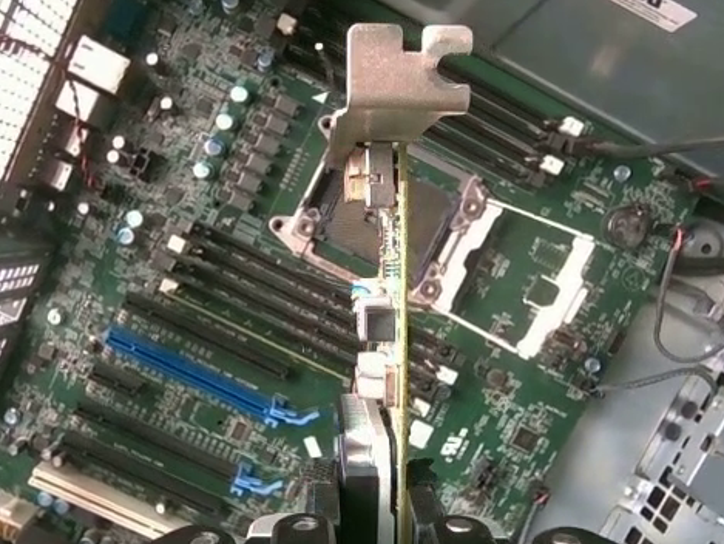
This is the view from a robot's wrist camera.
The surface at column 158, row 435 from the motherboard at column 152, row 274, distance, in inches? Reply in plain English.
The 3D distance between the surface at column 158, row 435 and the motherboard at column 152, row 274 comes to 3.3 in.
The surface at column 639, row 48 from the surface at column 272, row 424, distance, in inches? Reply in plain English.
The 3D distance between the surface at column 639, row 48 and the surface at column 272, row 424 comes to 9.1 in.
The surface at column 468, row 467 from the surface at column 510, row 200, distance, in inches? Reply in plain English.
The 3D distance between the surface at column 468, row 467 and the surface at column 510, row 200 comes to 5.7 in.
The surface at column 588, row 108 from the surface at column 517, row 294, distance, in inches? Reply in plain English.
The 3D distance between the surface at column 588, row 108 and the surface at column 517, row 294 comes to 3.9 in.
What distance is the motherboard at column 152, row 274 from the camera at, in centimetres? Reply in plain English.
Seen from the camera, the motherboard at column 152, row 274 lies at a depth of 30.6 cm.
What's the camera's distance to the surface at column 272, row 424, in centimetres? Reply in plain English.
The surface at column 272, row 424 lies at roughly 30.3 cm from the camera.
